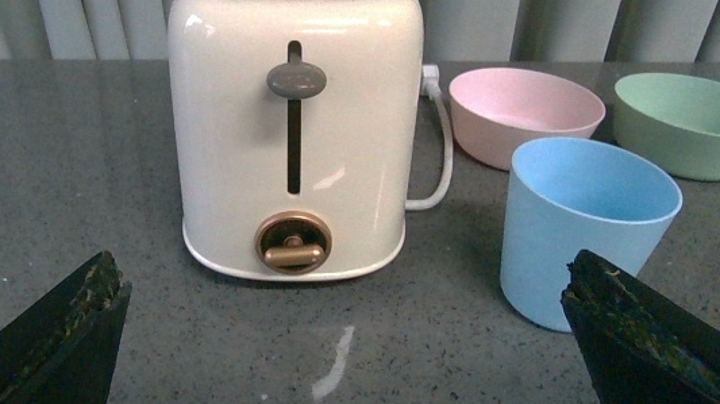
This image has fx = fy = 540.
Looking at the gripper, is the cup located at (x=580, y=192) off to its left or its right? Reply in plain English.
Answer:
The side of the gripper that the cup located at (x=580, y=192) is on is the right.
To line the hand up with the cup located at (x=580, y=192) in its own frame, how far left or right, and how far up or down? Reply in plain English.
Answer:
In gripper coordinates, pointing the fingers straight at the cup located at (x=580, y=192) calls for a shift of 6.2 in to the right and 4.1 in down.
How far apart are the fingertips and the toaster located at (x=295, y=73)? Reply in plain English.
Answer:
From the fingertips, the distance to the toaster located at (x=295, y=73) comes to 5.0 in.
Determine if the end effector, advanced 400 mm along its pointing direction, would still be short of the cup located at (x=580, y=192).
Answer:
Nope
